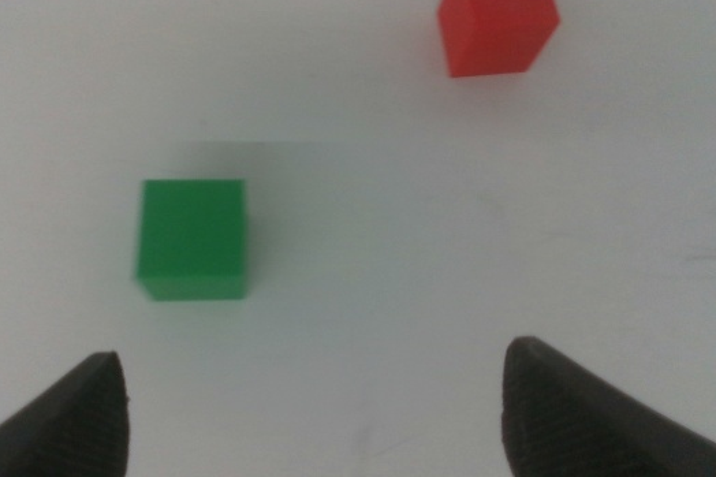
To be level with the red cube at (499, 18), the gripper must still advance 26.3 cm.
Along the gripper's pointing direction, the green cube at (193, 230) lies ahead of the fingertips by 17.4 cm.
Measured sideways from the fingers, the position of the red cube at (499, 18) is 10.7 cm right.
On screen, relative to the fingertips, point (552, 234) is higher.
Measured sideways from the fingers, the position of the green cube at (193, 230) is 5.5 cm left.
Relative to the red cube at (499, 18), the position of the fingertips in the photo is lower.
